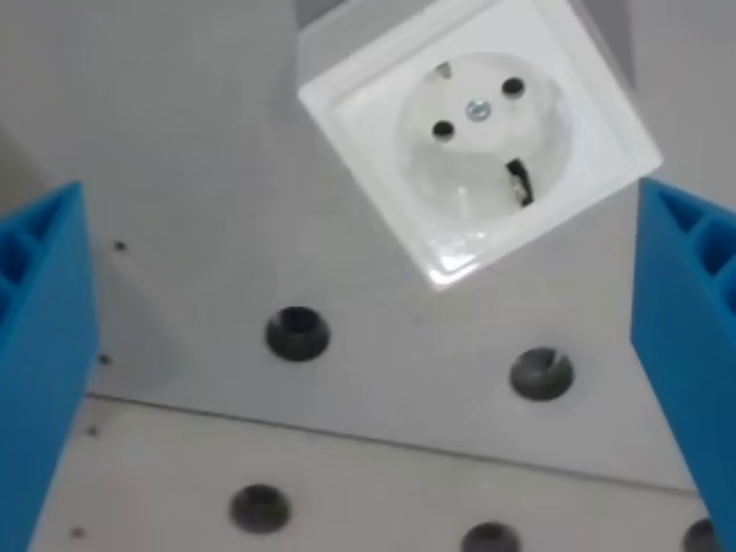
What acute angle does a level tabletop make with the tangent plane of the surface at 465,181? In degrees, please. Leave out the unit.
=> 49
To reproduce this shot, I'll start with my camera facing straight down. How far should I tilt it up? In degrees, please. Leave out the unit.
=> 28
